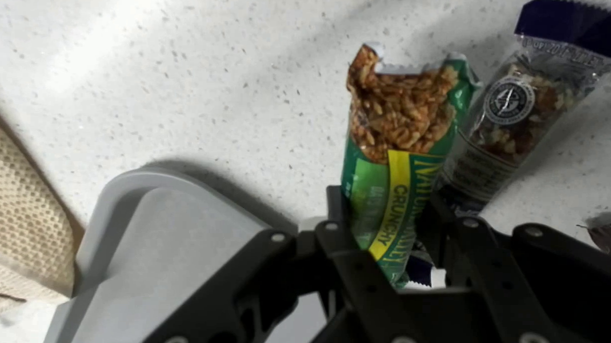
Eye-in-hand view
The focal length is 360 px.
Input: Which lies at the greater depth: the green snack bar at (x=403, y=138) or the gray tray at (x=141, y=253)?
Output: the gray tray
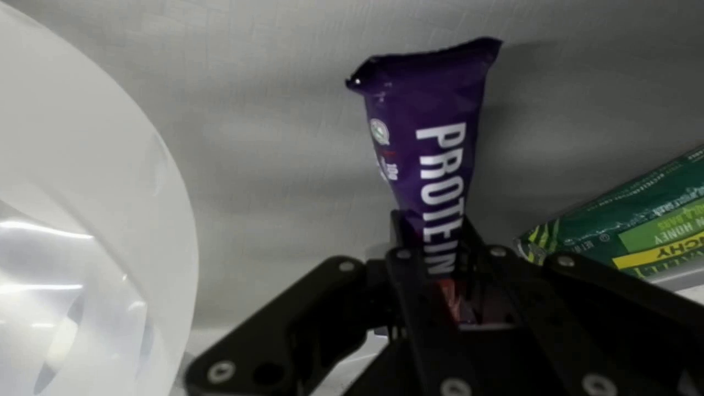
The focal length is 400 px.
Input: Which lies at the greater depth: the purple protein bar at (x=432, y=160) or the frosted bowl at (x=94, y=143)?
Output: the frosted bowl
